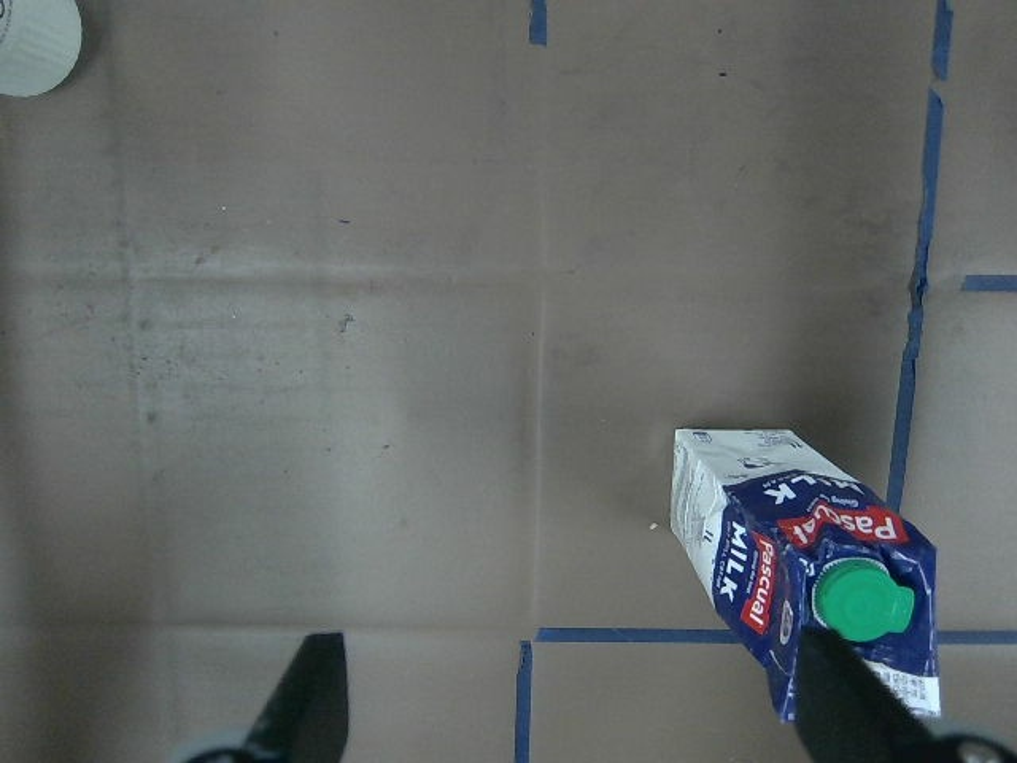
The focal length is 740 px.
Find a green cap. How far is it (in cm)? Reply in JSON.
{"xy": [860, 603], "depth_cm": 28.4}
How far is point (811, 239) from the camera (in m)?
0.441
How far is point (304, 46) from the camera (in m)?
0.420
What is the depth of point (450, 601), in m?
0.483
